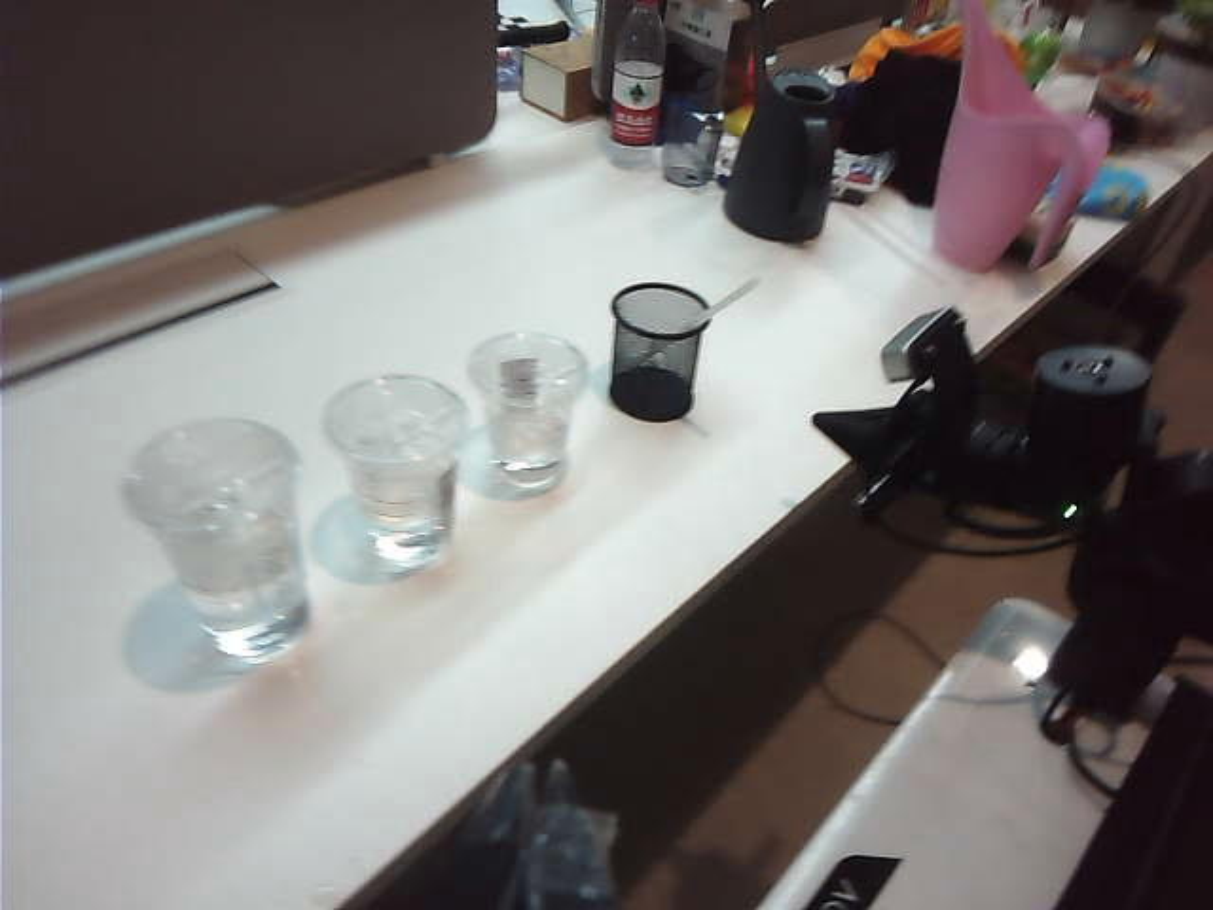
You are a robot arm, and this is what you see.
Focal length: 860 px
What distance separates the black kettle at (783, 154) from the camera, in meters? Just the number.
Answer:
1.026
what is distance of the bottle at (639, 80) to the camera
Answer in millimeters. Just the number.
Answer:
1140
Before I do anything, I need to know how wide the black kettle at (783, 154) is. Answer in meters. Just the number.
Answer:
0.114
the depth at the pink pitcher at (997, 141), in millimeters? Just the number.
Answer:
988
